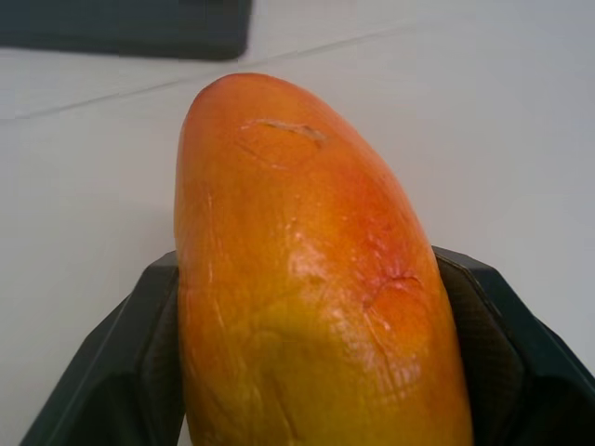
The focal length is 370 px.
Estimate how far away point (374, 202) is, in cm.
6.4
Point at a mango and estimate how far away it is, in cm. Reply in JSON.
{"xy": [311, 279], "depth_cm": 5.6}
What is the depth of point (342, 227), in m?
0.06
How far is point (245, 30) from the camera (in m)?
0.22
